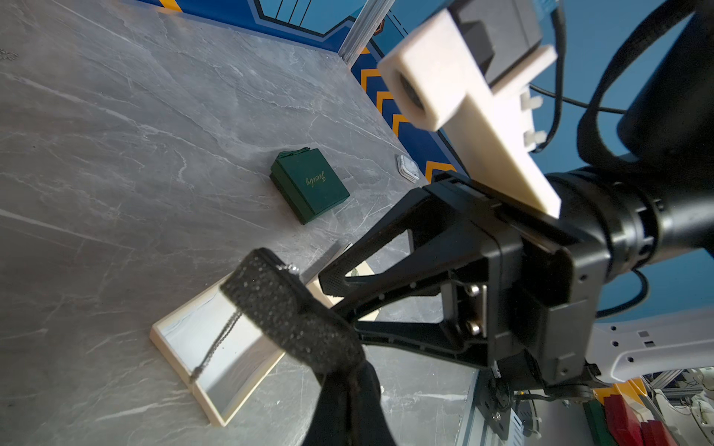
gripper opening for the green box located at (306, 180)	8.3 cm.
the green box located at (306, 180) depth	33.6 cm.
